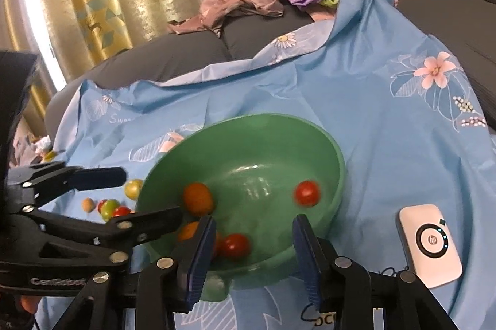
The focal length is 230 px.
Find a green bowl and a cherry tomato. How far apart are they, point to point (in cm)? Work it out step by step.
Green bowl: pixel (252, 160), depth ≈ 29.9 cm
Cherry tomato: pixel (306, 194), depth ≈ 23.0 cm
Difference across the image ≈ 6.9 cm
Depth difference = 29.9 - 23.0 = 6.9 cm
Straight-line distance = sqrt(difference across the image^2 + depth difference^2) = sqrt(6.9^2 + 6.9^2) = 9.8 cm
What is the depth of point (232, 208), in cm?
26.6
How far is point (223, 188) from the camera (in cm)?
28.8
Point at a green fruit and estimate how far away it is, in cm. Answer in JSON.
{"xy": [112, 204], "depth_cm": 28.8}
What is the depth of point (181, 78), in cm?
58.7
